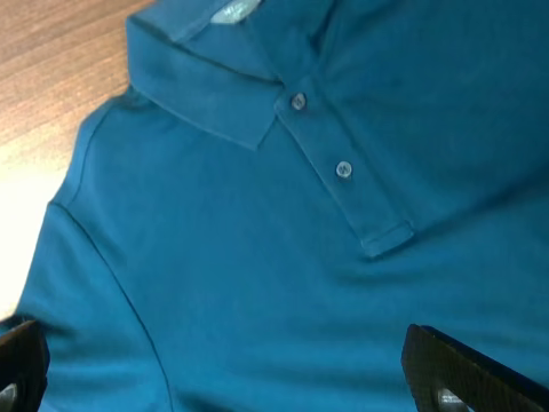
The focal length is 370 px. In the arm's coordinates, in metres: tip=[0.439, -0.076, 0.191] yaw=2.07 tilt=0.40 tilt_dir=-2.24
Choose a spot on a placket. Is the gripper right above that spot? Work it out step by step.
Placket: at (328, 150)
Going straight down, the gripper lands at: (276, 235)
Gap right in the image: about 0.038 m
Gap up in the image: about 0.066 m
Image right, in the arm's axes = (cos(yaw), sin(yaw)) = (cos(2.07), sin(2.07)) = (-0.479, 0.878)
Image up, in the arm's axes = (-sin(yaw), cos(yaw)) = (-0.878, -0.479)
Move = gap right * image right + gap up * image up = 0.038 * (-0.479, 0.878) + 0.066 * (-0.878, -0.479) = (-0.076, 0.002) m
New position = tip + move = (0.439, -0.076) + (-0.076, 0.002) = (0.363, -0.074) m
Distance to move = sqrt((-0.076)^2 + 0.002^2) = 0.076 m
Lined up (within 0.02 m)? 0.076 >= 0.02, so no
